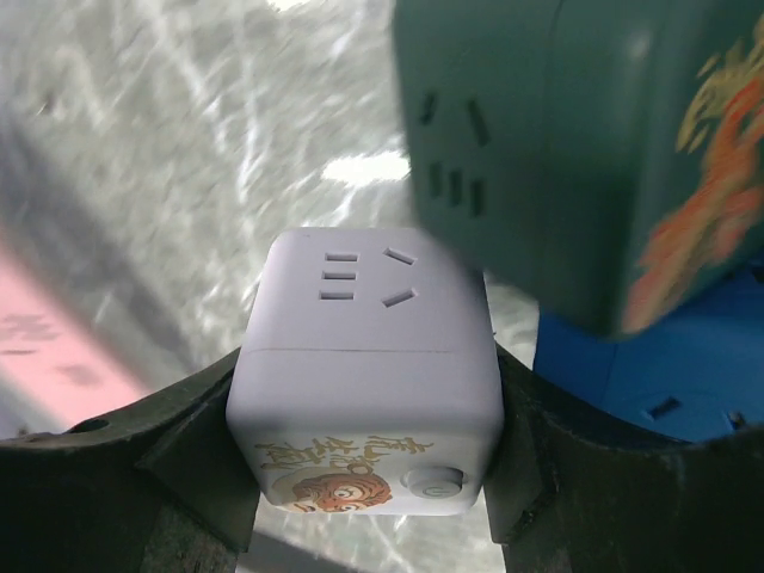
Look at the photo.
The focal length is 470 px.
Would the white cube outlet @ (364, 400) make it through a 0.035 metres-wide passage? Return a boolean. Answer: False
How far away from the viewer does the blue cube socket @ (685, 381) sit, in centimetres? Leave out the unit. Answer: 9.6
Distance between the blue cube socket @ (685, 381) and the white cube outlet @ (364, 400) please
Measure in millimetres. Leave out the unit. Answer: 67
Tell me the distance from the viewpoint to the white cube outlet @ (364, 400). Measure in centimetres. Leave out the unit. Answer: 8.8
